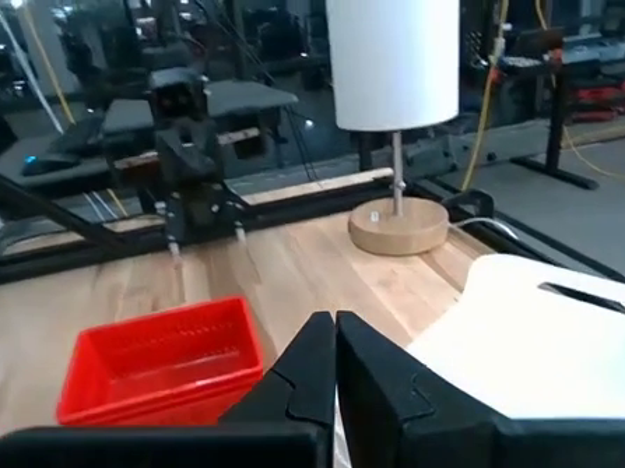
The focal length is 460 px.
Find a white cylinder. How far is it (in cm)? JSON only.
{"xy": [392, 35], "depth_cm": 50.8}
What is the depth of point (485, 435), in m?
0.039
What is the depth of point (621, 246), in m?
2.222
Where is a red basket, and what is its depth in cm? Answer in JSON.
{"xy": [165, 368], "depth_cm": 43.6}
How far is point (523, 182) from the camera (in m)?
3.132
